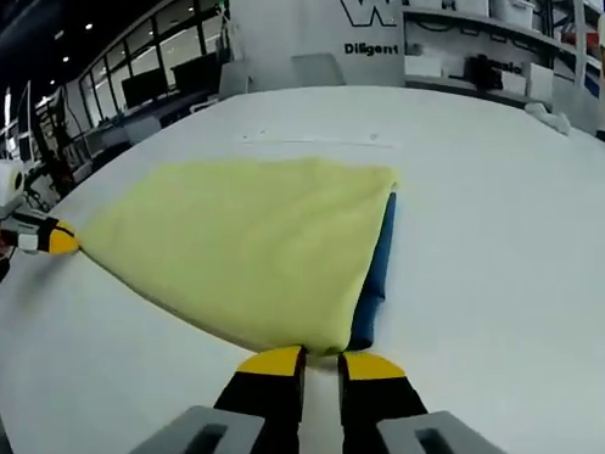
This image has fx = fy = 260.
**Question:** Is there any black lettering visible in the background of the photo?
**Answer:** Yes, black lettering is visible in the background.

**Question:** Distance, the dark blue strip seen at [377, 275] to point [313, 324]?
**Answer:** Roughly 2.0 in in a straight line.

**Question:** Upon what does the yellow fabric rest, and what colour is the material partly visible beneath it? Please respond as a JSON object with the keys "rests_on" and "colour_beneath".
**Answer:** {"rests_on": "white table", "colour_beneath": "dark blue"}

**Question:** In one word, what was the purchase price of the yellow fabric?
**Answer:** Unknown

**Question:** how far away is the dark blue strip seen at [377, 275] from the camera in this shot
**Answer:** About 5.8 in.

